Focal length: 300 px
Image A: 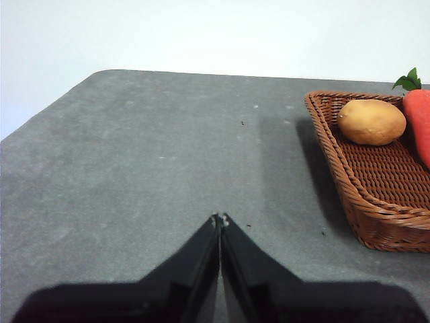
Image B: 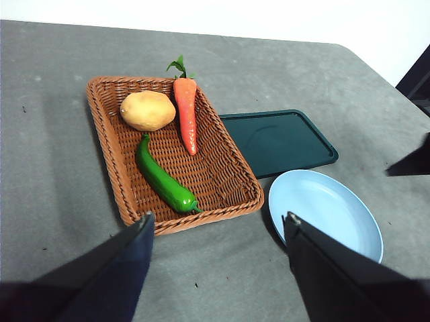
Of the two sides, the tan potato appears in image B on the left.
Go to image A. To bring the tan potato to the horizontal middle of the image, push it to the left.
